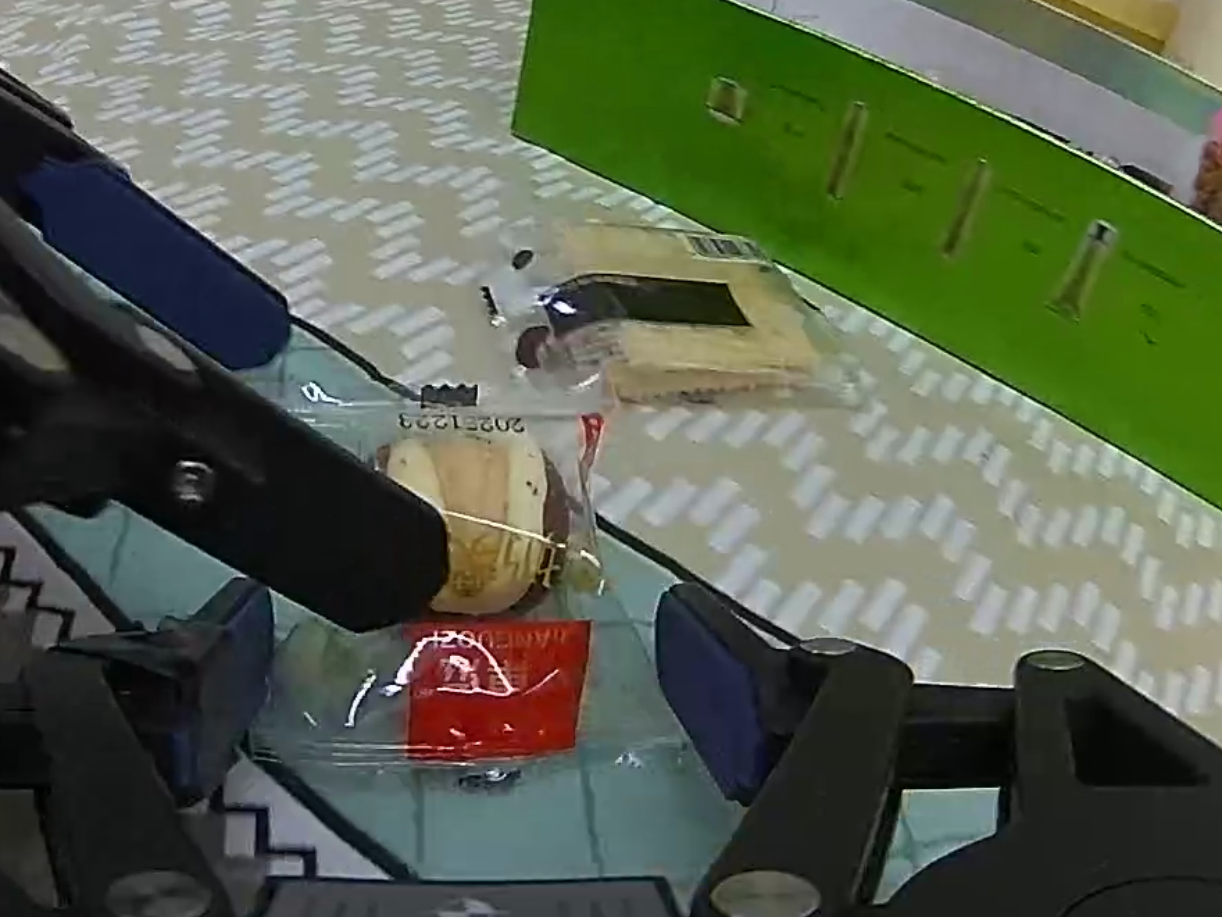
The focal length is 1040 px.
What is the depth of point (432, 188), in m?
0.303
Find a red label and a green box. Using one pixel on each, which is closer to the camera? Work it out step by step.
Red label: at (492, 685), depth ≈ 14.2 cm
Green box: at (993, 239), depth ≈ 24.7 cm
Depths: 14.2 < 24.7
Closer to the camera: red label
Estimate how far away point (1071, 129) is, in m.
0.393
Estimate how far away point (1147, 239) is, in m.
0.217
